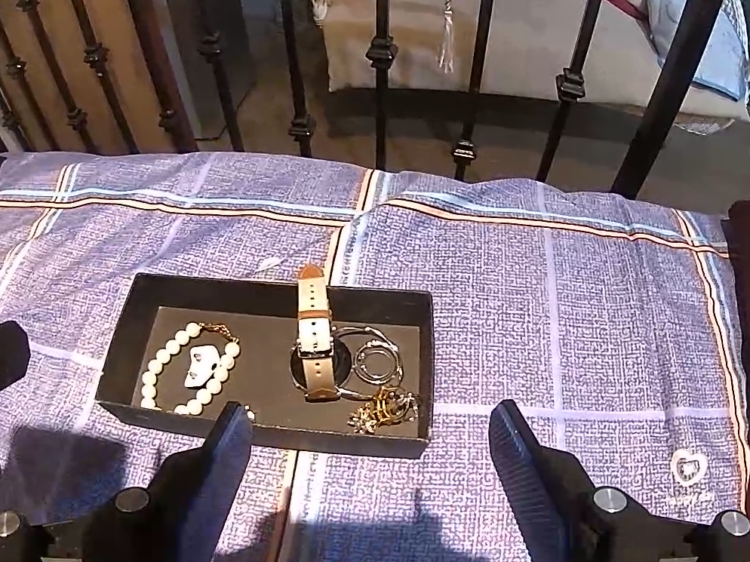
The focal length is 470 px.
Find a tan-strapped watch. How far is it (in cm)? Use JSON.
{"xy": [313, 339], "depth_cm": 25.1}
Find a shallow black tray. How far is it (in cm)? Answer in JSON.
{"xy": [264, 290], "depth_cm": 29.2}
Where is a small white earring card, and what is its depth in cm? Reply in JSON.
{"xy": [201, 367], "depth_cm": 29.1}
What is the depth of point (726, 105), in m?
0.77
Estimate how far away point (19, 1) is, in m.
0.47
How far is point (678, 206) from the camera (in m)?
1.06
